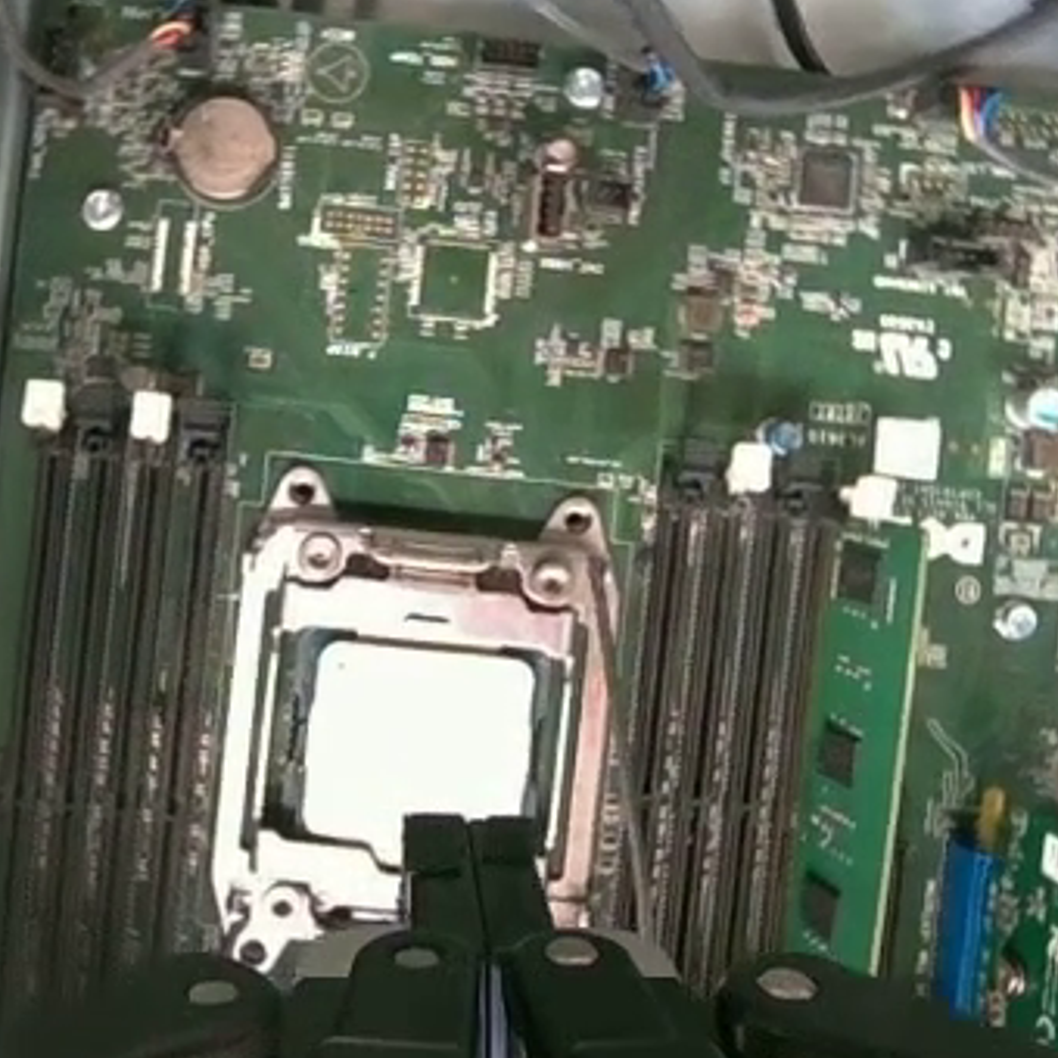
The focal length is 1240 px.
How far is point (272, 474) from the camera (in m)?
0.250
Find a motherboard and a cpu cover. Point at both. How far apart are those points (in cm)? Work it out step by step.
Motherboard: at (440, 194), depth ≈ 25.1 cm
Cpu cover: at (427, 564), depth ≈ 24.4 cm
Offset across the image ≈ 7.4 cm
Depth offset = 25.1 - 24.4 = 0.7 cm
Total distance = √(offset across the image² + depth offset²) = √(7.4² + 0.7²) = 7.4 cm
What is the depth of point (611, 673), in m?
0.248
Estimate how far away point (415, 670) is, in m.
0.242
